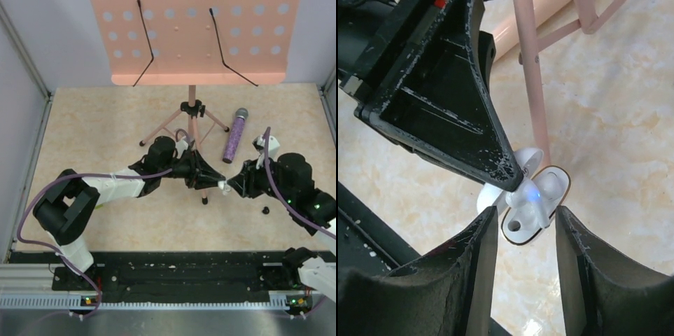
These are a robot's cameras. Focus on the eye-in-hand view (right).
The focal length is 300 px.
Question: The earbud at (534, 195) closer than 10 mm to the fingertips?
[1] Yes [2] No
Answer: 2

